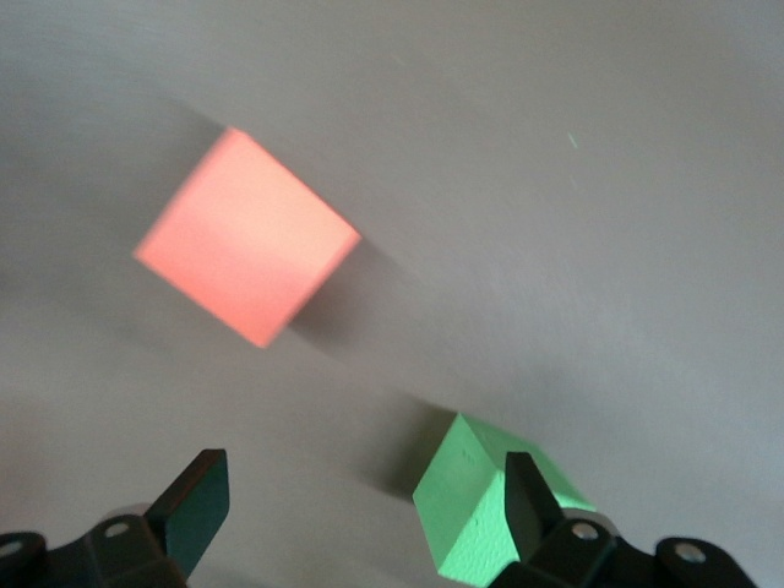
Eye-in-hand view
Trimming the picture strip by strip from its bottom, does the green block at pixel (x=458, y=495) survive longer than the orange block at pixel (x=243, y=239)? No.
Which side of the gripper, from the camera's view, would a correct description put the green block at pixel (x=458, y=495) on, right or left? Right.
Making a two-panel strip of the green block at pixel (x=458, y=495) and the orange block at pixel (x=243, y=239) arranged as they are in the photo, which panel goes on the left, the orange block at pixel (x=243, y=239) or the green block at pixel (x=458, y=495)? The orange block.
